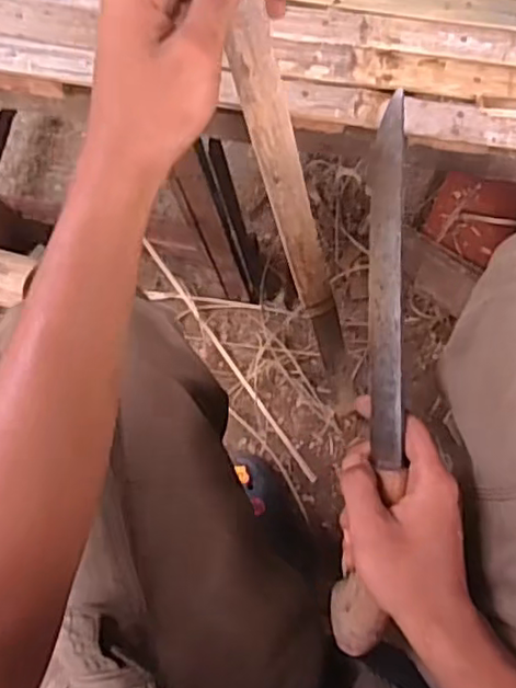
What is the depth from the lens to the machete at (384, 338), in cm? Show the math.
Edge pixels: (402, 96), (356, 655)
True size parallel to the image plane ≈ 36.6 cm
Apparent size = √((402 − 356)² + (655 − 96)²) = 561 px
Focal length ≈ 700 px
Distance = focal length × true size ÷ apparent size = 700 × 36.6 ÷ 561 = 45.7 cm
